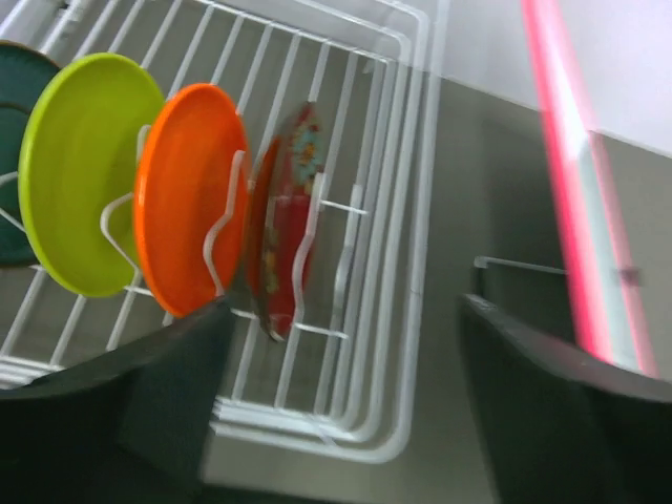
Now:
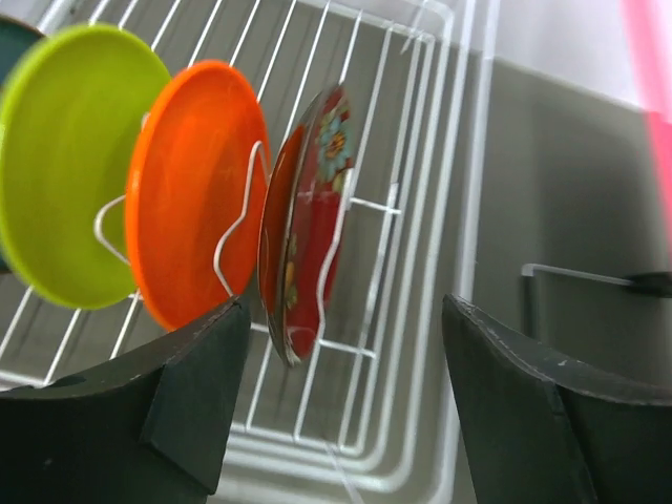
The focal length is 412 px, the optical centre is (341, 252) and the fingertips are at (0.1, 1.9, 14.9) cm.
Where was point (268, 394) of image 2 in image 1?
[252, 371]
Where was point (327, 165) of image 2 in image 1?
[299, 171]
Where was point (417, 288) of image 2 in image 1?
[380, 275]
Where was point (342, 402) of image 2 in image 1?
[317, 377]
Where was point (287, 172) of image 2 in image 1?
[264, 177]
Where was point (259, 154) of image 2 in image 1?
[240, 161]
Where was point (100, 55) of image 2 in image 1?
[103, 78]
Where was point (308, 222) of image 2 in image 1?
[283, 222]
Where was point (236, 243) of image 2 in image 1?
[223, 238]
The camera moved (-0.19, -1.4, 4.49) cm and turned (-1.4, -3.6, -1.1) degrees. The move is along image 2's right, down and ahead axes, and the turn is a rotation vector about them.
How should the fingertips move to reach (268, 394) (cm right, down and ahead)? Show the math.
In image 1: (252, 371)
Lens distortion: small
Without the rotation = (252, 371) rotated by (1.4, 3.6, 1.1) degrees = (277, 357)
Disparity in y = 357 - 394 = -37 px
Pixels from centre = 357 - 252 = 105 px
Depth = (focal length * move down - pixels from centre * move ahead) / disparity = (412 * (-1.4) - 105 * 4.49) / (-37) = (-576.8 - 471.45) / (-37) = -1048.25 / (-37) = 28.3 cm
Right of the camera = (x - centre x) * depth / focal length = (268 - 341) * 28.3 / 412 = -5.0 cm
Down from the camera = (y - centre y) * depth / focal length = (394 - 252) * 28.3 / 412 = 9.8 cm
Offset = (right, down, depth) - fingertips = (-5.0, 9.8, 28.3) - (0.1, 1.9, 14.9) = (-5.1, 7.9, 13.4) cm
Between the fingers? no
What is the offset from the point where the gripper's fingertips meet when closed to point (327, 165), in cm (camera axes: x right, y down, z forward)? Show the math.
In image 1: (299, 171)
Lens distortion: small
Without the rotation = (299, 171) rotated by (1.4, 3.6, 1.1) degrees = (327, 160)
Disparity in y = 160 - 165 = -5 px, too small to triangulate
Depth by eye ≈ 23.3 cm
Right of the camera = (x - centre x) * depth / focal length = (327 - 341) * 23.3 / 412 = -0.8 cm
Down from the camera = (y - centre y) * depth / focal length = (165 - 252) * 23.3 / 412 = -4.9 cm
Offset = (right, down, depth) - fingertips = (-0.8, -4.9, 23.3) - (0.1, 1.9, 14.9) = (-0.9, -6.8, 8.4) cm
Between the fingers? no
